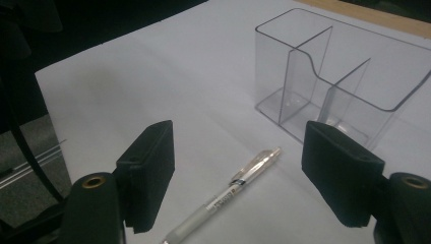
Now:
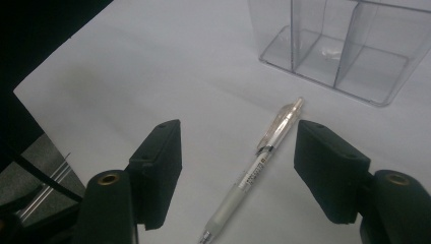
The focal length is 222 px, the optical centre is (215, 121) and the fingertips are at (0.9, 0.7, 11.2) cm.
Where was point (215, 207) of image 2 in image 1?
[181, 221]
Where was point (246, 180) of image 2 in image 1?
[214, 204]
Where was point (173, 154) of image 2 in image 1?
[164, 155]
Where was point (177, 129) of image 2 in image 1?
[168, 130]
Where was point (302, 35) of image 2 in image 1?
[292, 95]
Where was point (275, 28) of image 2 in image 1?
[274, 86]
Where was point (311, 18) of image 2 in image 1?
[302, 85]
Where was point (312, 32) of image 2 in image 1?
[302, 97]
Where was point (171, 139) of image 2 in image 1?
[161, 141]
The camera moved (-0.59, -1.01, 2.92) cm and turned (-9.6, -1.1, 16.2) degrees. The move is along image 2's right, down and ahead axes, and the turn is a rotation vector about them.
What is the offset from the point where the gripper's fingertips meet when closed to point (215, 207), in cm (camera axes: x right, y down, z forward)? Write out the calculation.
Match in image 1: (181, 221)
Lens distortion: small
Without the rotation = (181, 221) rotated by (9.6, 1.1, -16.2) degrees = (210, 184)
Parallax in y = 184 - 207 = -23 px
Pixels from centre = 184 - 121 = 63 px
Depth = (focal length * move down - pixels from centre * move ahead) / parallax = (222 * (-1.01) - 63 * 2.92) / (-23) = (-224.22 - 183.96) / (-23) = -408.18 / (-23) = 17.7 cm
Right of the camera = (x - centre x) * depth / focal length = (215 - 215) * 17.7 / 222 = 0.0 cm
Down from the camera = (y - centre y) * depth / focal length = (207 - 121) * 17.7 / 222 = 6.9 cm
From the fingertips = (right, down, depth) - fingertips = (0.0, 6.9, 17.7) - (0.9, 0.7, 11.2) = (-0.9, 6.2, 6.5) cm
Between the fingers? no
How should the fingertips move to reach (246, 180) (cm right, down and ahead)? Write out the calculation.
Match in image 1: (214, 204)
Lens distortion: small
Without the rotation = (214, 204) rotated by (9.6, 1.1, -16.2) degrees = (235, 161)
Parallax in y = 161 - 180 = -19 px
Pixels from centre = 161 - 121 = 40 px
Depth = (focal length * move down - pixels from centre * move ahead) / parallax = (222 * (-1.01) - 40 * 2.92) / (-19) = (-224.22 - 116.8) / (-19) = -341.02 / (-19) = 17.9 cm
Right of the camera = (x - centre x) * depth / focal length = (246 - 215) * 17.9 / 222 = 2.5 cm
Down from the camera = (y - centre y) * depth / focal length = (180 - 121) * 17.9 / 222 = 4.8 cm
From the fingertips = (right, down, depth) - fingertips = (2.5, 4.8, 17.9) - (0.9, 0.7, 11.2) = (1.6, 4.1, 6.7) cm
Between the fingers? no
